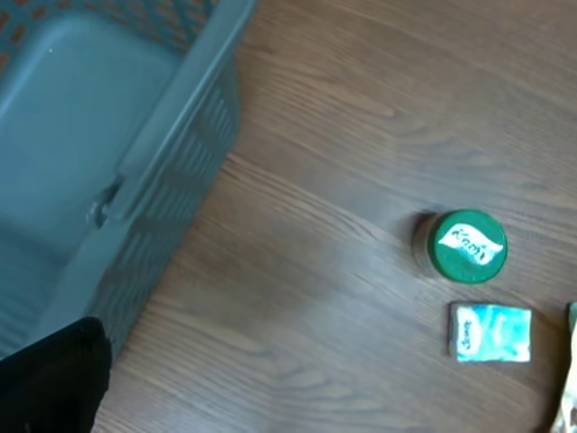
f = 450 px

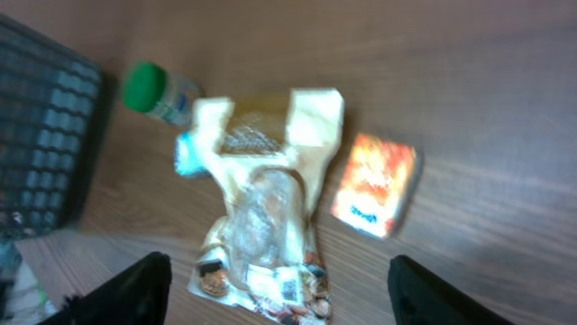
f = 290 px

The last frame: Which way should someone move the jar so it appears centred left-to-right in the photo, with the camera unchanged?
Right.
